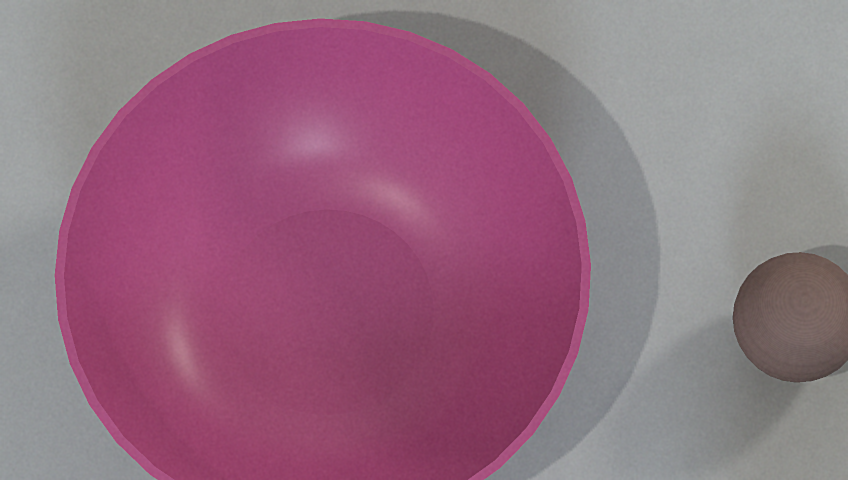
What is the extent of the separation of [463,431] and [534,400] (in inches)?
1.26

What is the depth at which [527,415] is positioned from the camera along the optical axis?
3.449 feet

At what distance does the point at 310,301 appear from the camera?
3.628 ft

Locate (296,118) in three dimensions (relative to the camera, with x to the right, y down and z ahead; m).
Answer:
(-0.043, -0.041, 1.107)

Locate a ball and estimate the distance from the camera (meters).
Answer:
[794, 317], 1.065 meters

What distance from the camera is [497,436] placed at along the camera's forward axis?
41.69 inches

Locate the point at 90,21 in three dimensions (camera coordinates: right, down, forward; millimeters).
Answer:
(-115, -75, 1139)

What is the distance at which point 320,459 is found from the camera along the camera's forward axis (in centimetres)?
108.4

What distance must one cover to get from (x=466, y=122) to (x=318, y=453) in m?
0.120

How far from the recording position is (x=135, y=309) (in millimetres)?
1089

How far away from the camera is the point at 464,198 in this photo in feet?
3.624

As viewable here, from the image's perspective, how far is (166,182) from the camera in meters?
1.098

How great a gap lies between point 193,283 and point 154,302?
0.017m

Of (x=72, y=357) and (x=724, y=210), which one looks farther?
(x=724, y=210)

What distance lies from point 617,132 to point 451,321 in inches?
3.50

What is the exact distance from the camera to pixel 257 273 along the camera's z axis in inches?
43.64

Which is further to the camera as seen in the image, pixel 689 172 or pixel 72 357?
pixel 689 172
